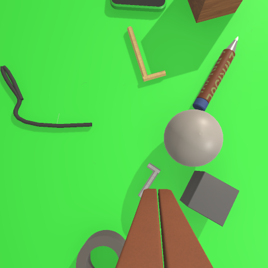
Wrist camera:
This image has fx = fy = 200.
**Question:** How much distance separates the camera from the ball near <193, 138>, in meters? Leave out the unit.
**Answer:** 0.172

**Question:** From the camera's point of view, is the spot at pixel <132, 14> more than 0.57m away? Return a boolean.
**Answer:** false

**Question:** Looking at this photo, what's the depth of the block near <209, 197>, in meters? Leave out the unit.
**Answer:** 0.183

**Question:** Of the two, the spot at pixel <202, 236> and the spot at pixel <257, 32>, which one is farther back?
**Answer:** spot at pixel <257, 32>

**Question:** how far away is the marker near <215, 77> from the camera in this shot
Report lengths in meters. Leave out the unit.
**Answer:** 0.223

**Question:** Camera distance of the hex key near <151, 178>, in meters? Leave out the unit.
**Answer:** 0.218

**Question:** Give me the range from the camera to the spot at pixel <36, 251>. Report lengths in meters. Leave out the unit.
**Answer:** 0.214

